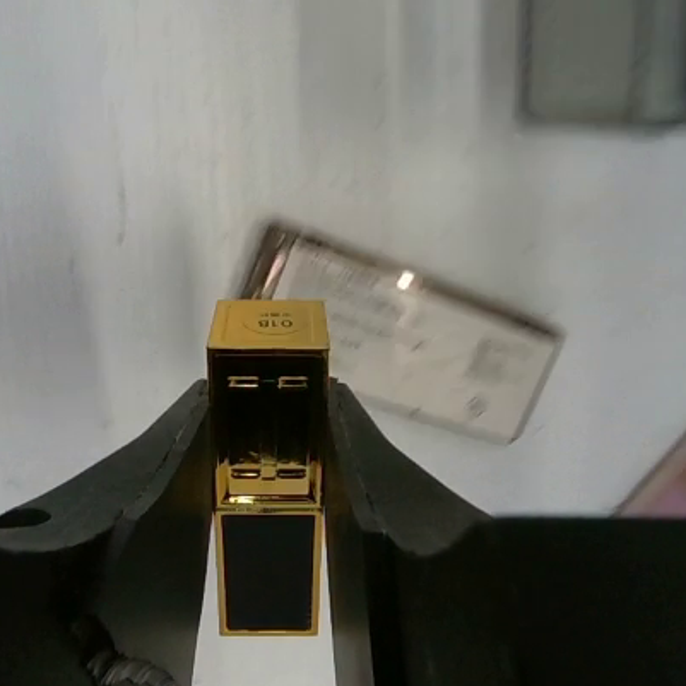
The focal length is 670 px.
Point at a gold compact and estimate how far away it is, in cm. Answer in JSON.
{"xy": [267, 344], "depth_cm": 13.1}
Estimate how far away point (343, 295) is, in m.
0.245
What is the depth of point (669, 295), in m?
0.305
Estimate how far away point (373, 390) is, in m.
0.259
